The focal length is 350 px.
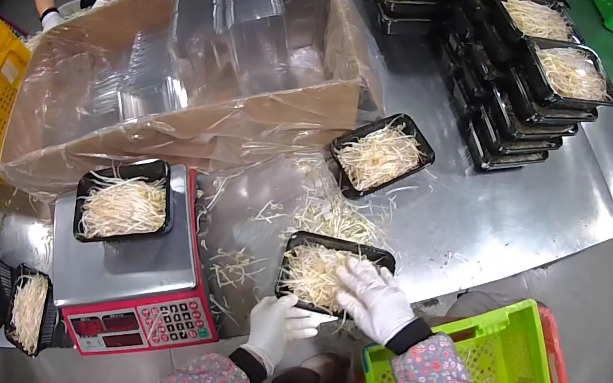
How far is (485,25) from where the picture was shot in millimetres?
559

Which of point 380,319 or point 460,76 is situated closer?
point 380,319

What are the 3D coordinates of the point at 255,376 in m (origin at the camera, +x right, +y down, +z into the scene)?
(-0.073, 0.255, 0.439)

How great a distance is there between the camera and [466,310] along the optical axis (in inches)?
35.08

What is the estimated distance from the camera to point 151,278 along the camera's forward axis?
51.7 centimetres

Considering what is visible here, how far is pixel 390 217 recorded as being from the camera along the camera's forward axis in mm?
655

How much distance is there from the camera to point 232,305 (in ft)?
1.979

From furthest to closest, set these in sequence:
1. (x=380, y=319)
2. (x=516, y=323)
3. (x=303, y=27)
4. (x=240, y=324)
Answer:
(x=303, y=27)
(x=516, y=323)
(x=240, y=324)
(x=380, y=319)

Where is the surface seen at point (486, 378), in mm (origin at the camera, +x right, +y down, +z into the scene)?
(450, 472, 715)

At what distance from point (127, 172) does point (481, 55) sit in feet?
2.231

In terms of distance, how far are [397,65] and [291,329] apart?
0.661 meters

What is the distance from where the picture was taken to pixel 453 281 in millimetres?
604

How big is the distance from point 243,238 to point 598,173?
90.3 cm

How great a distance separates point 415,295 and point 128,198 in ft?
1.694

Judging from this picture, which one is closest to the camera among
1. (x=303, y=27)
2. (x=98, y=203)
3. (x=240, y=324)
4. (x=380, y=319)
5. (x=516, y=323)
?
(x=380, y=319)

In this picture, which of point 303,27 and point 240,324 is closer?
point 240,324

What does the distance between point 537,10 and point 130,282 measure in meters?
0.861

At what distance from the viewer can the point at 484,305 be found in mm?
867

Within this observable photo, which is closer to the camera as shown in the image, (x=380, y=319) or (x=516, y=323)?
(x=380, y=319)

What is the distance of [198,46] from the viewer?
2.579ft

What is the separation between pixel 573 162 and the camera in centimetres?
70.9

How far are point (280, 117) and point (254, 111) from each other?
5.1cm

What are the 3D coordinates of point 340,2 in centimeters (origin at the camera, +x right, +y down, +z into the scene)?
(6.1, -36.7, 61.0)
